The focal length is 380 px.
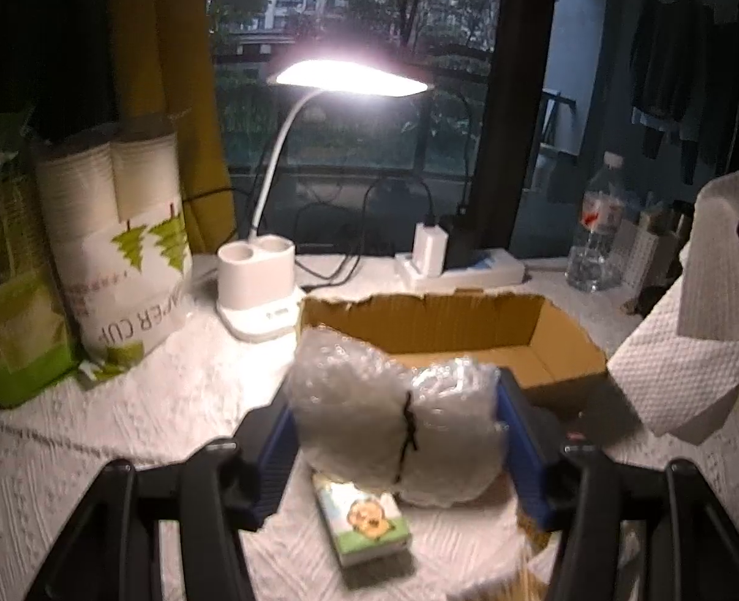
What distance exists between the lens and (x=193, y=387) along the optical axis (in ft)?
1.010

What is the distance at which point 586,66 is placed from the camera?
5.440 ft

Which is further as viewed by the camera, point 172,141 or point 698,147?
point 698,147

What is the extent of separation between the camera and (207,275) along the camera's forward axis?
471 millimetres

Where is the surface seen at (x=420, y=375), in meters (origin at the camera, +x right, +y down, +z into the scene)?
(0.014, 0.021, 0.101)

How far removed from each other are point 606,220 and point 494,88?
0.283 metres

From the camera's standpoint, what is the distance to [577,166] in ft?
6.491

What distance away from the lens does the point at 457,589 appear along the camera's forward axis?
0.182m

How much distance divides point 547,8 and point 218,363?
0.679 meters

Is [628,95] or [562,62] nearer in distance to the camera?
[628,95]

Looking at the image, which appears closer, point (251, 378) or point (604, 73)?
point (251, 378)

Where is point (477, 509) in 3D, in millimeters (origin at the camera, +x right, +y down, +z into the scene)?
(75, 154, 235)

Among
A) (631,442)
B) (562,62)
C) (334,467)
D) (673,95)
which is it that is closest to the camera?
(334,467)

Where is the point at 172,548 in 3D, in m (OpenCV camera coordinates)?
(-0.132, 0.163, 0.182)

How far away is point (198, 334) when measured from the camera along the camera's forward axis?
1.212ft

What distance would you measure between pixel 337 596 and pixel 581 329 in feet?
1.016

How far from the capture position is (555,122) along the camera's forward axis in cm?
202.6

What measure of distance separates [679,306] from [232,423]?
1.033 ft

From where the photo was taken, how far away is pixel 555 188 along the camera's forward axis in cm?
207.7

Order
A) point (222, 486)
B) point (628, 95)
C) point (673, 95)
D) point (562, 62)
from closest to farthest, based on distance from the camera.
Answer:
point (222, 486)
point (673, 95)
point (628, 95)
point (562, 62)

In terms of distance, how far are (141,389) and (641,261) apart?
27.78 inches

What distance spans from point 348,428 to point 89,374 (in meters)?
0.323

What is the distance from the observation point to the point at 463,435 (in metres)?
0.090
